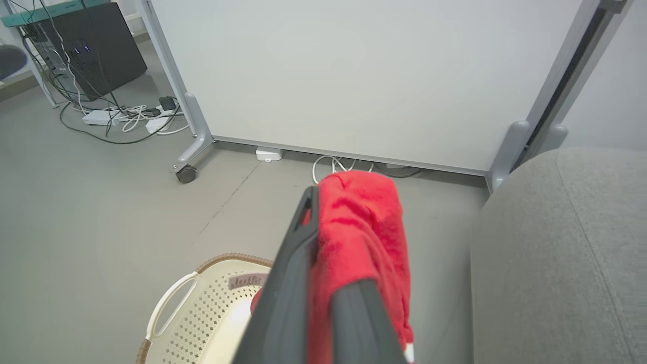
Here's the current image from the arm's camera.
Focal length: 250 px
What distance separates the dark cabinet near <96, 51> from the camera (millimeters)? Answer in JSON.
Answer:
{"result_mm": 1447}
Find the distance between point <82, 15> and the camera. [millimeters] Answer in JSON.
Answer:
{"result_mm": 1325}
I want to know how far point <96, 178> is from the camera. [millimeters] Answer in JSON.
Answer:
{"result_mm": 912}
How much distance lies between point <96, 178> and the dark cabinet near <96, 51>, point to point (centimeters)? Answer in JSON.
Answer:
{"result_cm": 108.9}
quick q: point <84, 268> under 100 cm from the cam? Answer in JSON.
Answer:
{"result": true}
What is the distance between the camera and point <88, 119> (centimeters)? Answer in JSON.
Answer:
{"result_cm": 126.1}
